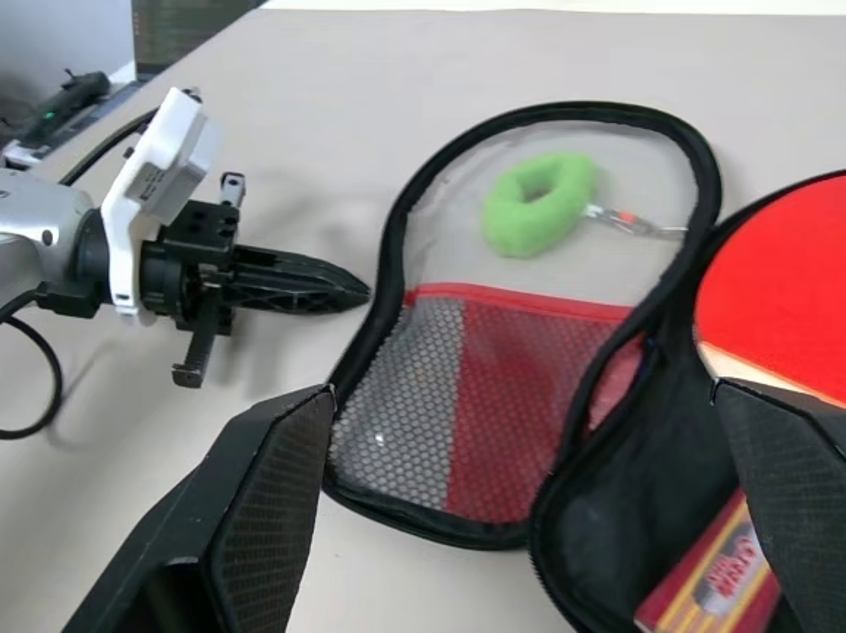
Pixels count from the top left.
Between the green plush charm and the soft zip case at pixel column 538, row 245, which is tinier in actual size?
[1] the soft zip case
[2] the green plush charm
2

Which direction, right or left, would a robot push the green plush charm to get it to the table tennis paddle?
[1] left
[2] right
2

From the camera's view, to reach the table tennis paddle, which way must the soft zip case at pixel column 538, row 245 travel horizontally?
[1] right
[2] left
1

